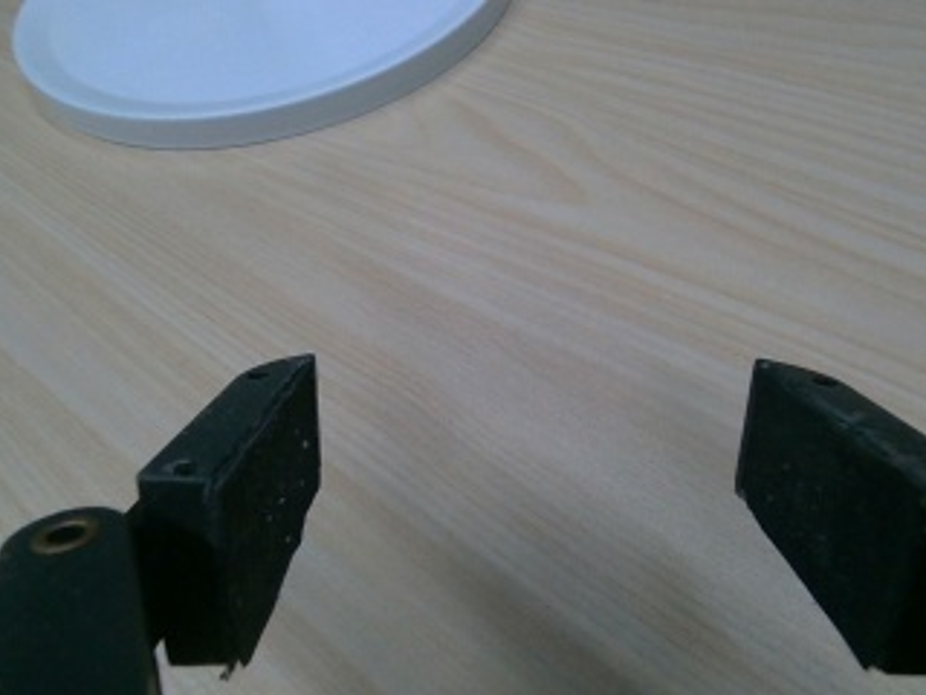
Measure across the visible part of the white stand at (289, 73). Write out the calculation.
Real size ≈ 15.8 cm
Opposite edges: (24, 73), (438, 73)
Apparent size = 438 − 24 = 414 px
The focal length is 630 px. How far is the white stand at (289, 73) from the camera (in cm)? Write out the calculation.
Depth = focal length × real size ÷ apparent size = 630 × 15.8 ÷ 414 = 24.0 cm
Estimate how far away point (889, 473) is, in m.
0.066
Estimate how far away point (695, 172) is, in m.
0.190
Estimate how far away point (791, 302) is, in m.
0.160
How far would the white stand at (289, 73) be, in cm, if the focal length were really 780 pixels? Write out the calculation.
Depth = focal length × real size ÷ apparent size = 780 × 15.8 ÷ 414 = 29.8 cm
